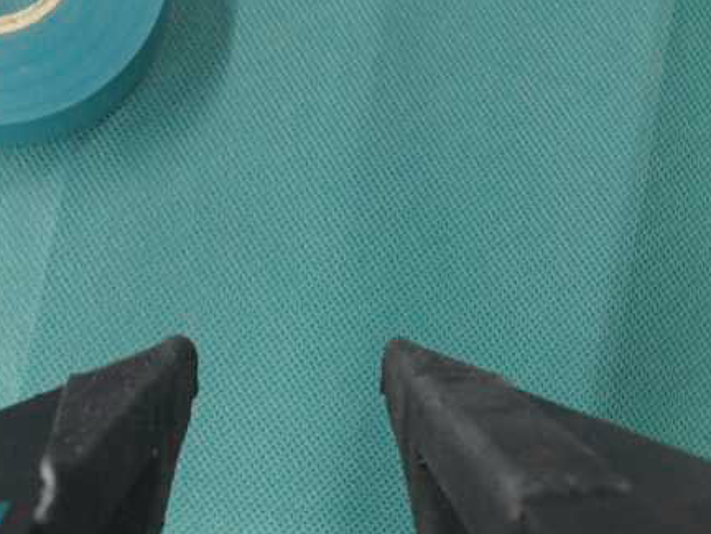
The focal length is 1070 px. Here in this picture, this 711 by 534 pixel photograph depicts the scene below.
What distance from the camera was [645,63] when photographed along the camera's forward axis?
0.245m

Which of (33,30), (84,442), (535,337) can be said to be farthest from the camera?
(535,337)

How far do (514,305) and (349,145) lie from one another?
5.0 cm

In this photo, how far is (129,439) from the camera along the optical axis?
116 mm

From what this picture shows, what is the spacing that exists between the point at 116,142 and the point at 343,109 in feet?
0.162

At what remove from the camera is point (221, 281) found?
22.6cm

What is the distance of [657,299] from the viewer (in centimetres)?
23.8

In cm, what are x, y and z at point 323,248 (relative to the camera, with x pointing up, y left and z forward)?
(0.4, 0.7, 23.0)

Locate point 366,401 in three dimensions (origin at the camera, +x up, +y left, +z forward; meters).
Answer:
(-0.028, -0.002, 0.226)

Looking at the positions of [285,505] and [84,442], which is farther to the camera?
[285,505]

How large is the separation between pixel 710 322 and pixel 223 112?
11.6cm

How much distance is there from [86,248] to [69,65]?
0.124 feet

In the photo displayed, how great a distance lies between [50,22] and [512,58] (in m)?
0.100

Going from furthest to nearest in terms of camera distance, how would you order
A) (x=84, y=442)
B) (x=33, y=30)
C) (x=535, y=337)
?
1. (x=535, y=337)
2. (x=33, y=30)
3. (x=84, y=442)

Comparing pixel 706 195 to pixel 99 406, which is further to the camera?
pixel 706 195

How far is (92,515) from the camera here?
103 millimetres

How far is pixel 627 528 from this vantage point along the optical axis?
0.084 metres

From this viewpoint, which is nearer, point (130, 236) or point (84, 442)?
point (84, 442)

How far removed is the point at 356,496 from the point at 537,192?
0.255 ft

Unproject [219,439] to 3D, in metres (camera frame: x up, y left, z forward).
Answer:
(-0.036, 0.028, 0.221)

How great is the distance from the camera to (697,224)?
0.795 feet

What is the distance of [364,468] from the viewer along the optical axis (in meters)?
0.224

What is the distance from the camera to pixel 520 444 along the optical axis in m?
0.104
